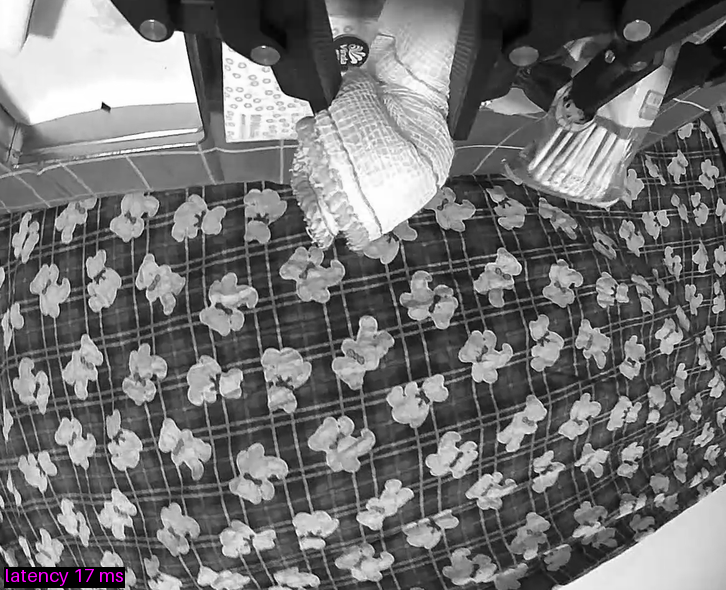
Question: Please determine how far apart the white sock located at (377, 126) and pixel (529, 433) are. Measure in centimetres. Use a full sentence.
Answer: Going straight from the white sock located at (377, 126) to pixel (529, 433) covers 50.3 cm.

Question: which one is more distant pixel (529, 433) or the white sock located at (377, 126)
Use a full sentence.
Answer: Between pixel (529, 433) and the white sock located at (377, 126), the one lying at greater depth is pixel (529, 433).

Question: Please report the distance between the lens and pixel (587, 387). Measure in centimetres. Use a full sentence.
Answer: The image puts pixel (587, 387) at a depth of 48.6 cm.

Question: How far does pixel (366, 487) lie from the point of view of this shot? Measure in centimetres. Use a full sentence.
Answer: From the lens, pixel (366, 487) is about 43.0 cm away.

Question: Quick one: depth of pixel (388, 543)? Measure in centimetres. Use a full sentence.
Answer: By my estimate, pixel (388, 543) is 44.7 cm from the camera.

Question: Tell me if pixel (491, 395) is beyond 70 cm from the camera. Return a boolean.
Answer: False

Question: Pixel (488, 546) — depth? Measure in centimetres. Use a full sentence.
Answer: Pixel (488, 546) appears at a camera distance of 45.4 cm.

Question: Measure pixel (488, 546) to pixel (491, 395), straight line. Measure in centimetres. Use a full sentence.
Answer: The distance of pixel (488, 546) from pixel (491, 395) is about 24.7 cm.

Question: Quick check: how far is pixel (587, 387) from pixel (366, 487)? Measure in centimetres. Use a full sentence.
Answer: Pixel (366, 487) lies at a distance from pixel (587, 387) of about 34.1 cm.

